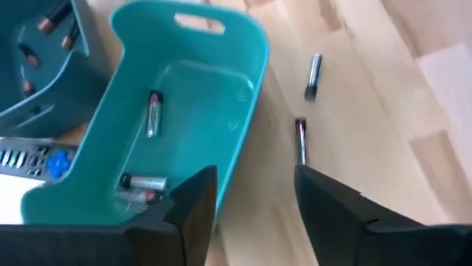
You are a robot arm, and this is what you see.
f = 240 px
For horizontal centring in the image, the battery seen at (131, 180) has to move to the right.
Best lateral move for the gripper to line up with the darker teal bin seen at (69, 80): left.
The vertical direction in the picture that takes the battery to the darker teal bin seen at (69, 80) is up.
